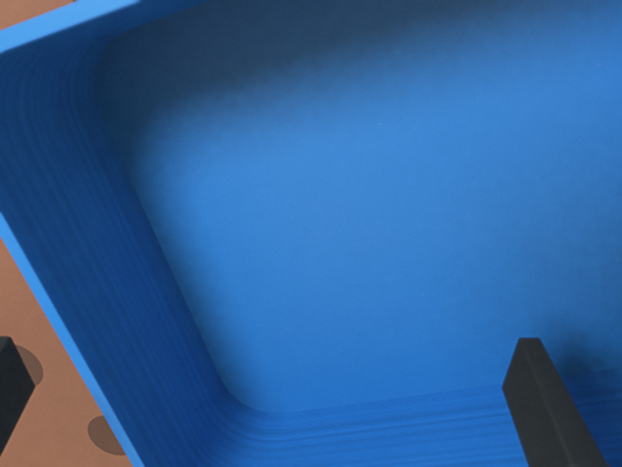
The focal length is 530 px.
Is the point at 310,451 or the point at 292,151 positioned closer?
the point at 292,151

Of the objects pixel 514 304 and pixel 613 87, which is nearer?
pixel 613 87

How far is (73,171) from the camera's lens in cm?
13.0

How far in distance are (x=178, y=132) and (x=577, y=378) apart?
0.14m

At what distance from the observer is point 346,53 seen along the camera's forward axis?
0.425 feet

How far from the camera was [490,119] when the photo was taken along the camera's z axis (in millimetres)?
131

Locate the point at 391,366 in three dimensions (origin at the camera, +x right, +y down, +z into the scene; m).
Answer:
(0.025, 0.042, 0.167)

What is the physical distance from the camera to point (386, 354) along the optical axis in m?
0.17

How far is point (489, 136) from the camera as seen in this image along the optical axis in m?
0.13

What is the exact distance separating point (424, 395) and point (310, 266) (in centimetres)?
5.7

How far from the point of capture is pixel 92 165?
0.14 meters

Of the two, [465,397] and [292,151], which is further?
[465,397]

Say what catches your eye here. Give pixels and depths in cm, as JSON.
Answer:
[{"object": "bin", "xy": [321, 220], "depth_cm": 14.9}]

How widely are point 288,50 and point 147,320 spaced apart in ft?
0.27

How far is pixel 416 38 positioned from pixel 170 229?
8.6cm

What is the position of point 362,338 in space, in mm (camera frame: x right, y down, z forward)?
(16, 32, 164)

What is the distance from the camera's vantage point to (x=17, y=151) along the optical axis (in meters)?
0.11

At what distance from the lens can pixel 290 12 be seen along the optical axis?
128 millimetres
